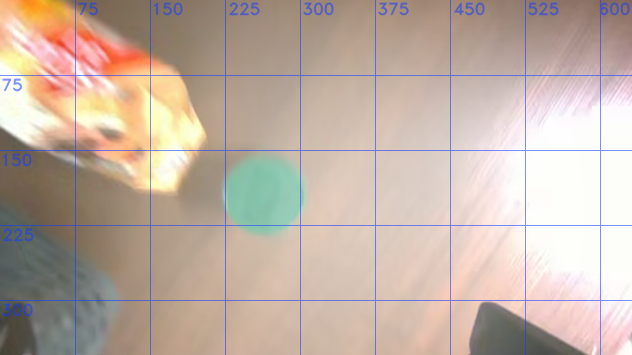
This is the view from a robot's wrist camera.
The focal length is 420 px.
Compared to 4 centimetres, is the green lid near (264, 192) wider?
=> yes
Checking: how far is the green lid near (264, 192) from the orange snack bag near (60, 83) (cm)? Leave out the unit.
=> 17.2
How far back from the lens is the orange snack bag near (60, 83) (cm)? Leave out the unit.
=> 30.3
